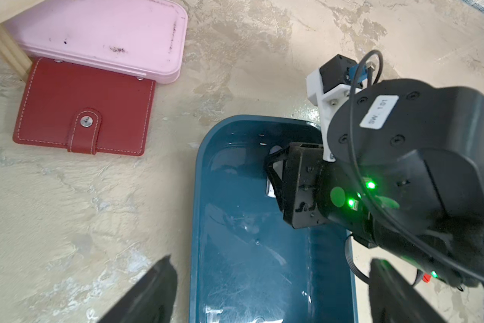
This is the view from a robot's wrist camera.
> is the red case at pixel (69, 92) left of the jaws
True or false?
true
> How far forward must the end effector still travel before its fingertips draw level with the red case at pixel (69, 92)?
~16.6 cm
